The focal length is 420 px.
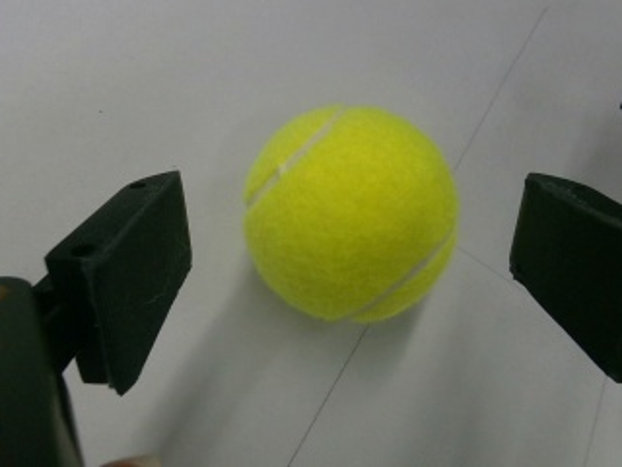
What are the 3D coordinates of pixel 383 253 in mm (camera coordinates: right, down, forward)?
(18, 5, 105)

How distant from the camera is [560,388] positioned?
159mm

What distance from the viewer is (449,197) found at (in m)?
0.117

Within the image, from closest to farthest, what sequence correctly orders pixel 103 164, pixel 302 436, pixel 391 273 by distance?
1. pixel 391 273
2. pixel 302 436
3. pixel 103 164

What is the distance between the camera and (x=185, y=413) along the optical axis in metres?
0.133

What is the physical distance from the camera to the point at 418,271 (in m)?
0.112

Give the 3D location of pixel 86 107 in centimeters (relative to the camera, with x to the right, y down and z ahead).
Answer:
(-9.0, -5.0, 17.1)

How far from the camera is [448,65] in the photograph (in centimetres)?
22.2

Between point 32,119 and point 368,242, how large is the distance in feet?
0.469

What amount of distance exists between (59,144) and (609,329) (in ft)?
0.593

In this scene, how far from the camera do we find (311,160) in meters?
0.108

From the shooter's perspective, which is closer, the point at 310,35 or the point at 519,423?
the point at 519,423

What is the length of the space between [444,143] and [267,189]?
11.8 centimetres

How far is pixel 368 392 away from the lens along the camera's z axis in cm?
14.6

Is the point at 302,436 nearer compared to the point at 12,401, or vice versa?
the point at 12,401

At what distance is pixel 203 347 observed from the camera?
0.142m

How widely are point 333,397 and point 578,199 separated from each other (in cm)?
9.8
